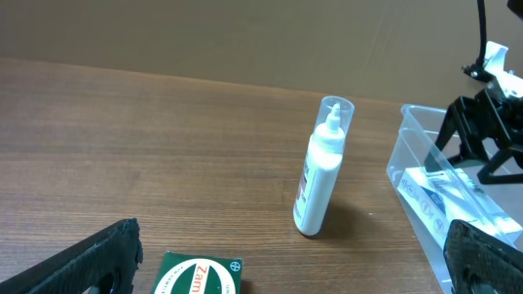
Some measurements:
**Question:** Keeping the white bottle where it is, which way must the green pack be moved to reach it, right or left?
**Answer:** right

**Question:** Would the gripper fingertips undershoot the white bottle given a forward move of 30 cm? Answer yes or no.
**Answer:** no

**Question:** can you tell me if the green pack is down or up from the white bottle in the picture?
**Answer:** down

